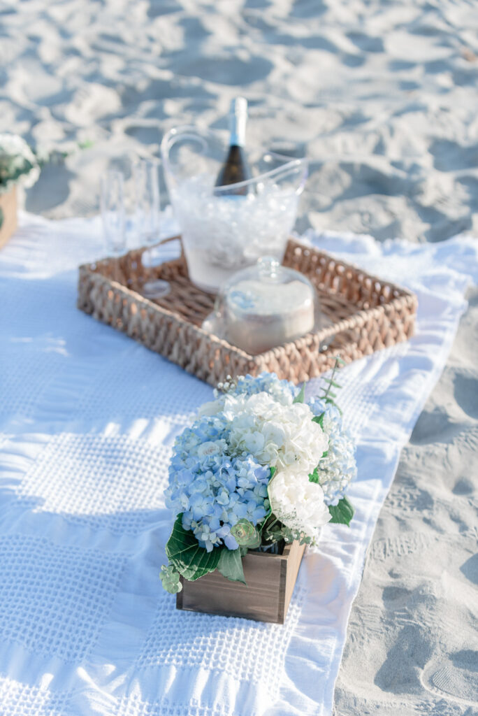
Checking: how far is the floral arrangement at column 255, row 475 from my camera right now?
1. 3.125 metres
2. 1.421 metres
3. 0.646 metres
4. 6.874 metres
2. 1.421 metres
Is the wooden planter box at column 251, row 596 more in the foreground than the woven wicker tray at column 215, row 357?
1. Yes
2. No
1. Yes
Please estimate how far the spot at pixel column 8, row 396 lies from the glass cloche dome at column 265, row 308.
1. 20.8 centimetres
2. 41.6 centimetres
2. 41.6 centimetres
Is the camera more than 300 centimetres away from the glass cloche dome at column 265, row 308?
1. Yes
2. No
2. No
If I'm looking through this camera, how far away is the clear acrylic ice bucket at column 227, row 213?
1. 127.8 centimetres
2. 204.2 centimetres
2. 204.2 centimetres
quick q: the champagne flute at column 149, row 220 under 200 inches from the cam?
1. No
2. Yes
2. Yes
